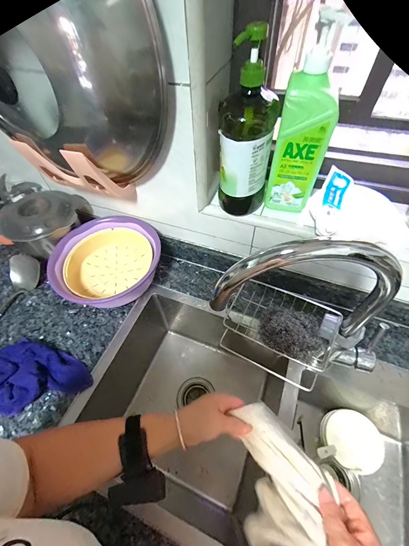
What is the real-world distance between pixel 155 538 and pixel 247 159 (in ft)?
2.053

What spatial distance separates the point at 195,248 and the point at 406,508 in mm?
772

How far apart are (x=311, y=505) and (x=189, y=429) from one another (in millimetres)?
179

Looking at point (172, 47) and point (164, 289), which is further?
point (164, 289)

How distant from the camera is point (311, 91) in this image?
0.358 m

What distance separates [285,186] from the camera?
47.3cm

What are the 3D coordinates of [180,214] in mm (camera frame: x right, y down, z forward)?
(-71, -167, 708)

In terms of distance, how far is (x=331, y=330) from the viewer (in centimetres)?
40.7

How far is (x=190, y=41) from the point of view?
0.330 m

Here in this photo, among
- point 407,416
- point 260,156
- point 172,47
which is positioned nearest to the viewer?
point 172,47

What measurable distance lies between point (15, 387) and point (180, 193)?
21.74 inches

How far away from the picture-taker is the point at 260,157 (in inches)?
16.74

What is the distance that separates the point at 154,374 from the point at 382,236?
0.667 meters

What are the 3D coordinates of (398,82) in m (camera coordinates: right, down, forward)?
(0.416, -0.409, 0.543)

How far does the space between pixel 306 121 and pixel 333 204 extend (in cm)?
18.1

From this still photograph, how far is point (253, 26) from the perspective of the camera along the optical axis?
323mm

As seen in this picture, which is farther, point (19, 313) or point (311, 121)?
point (19, 313)

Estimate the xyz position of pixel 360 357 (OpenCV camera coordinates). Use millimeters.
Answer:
(293, 161, 464)

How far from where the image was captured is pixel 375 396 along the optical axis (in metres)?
0.514

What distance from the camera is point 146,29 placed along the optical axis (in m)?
0.323

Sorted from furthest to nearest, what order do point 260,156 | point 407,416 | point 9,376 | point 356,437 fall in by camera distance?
1. point 407,416
2. point 356,437
3. point 9,376
4. point 260,156

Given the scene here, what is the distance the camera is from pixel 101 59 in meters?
0.373
